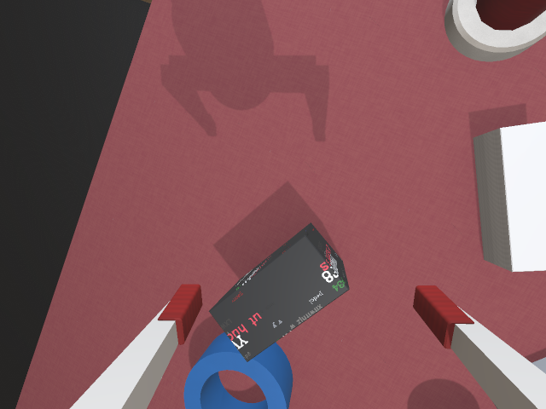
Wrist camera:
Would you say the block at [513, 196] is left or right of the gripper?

Right

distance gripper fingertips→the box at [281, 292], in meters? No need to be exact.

0.11 meters

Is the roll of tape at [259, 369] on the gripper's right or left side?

Left

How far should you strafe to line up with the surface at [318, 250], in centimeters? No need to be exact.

Right by 2 centimeters

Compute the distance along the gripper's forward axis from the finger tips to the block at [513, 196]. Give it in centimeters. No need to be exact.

12 centimeters

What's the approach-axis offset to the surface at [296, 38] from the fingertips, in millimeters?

227 millimeters

